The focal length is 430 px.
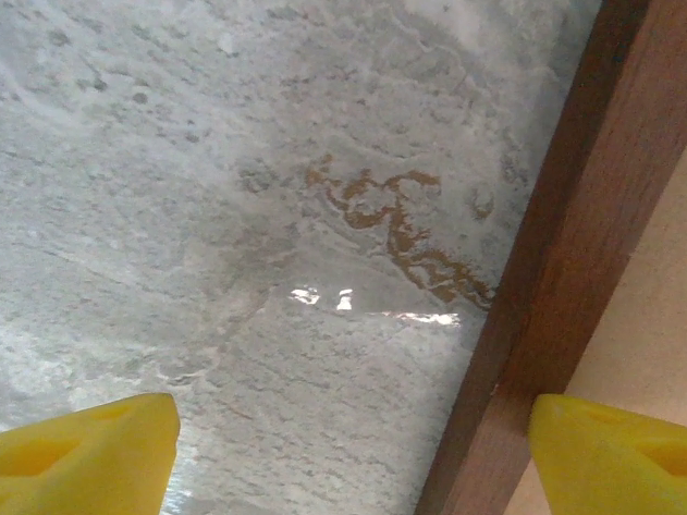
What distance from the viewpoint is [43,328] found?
0.109 meters

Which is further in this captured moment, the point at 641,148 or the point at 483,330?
the point at 483,330

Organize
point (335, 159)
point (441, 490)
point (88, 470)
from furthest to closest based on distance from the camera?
point (441, 490), point (335, 159), point (88, 470)

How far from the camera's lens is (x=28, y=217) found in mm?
97

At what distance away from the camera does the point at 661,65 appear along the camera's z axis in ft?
0.214

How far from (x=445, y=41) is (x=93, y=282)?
0.095 meters

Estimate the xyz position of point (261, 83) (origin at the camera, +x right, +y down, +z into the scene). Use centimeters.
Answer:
(-1.6, -3.4, 8.3)

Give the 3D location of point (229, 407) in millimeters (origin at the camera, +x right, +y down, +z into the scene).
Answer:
(-31, 41, 116)

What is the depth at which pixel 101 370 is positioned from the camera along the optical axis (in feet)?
0.372

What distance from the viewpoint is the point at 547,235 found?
8.0 centimetres

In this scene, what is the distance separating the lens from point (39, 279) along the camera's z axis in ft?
0.340

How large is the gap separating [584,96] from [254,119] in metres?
0.062

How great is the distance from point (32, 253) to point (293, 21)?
3.17 inches

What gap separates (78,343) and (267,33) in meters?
0.090

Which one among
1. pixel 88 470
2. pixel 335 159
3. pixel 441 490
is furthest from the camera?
pixel 441 490

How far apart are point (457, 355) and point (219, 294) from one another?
0.060 meters

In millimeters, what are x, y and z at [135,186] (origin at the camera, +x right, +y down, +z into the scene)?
(-45, -15, 93)

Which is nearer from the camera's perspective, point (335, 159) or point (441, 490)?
point (335, 159)

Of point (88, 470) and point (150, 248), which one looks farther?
point (150, 248)

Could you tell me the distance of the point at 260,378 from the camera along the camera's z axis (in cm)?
11.1

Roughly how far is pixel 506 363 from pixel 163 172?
8.3 centimetres

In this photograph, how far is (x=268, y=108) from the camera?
3.33 inches

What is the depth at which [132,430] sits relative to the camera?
0.077 metres
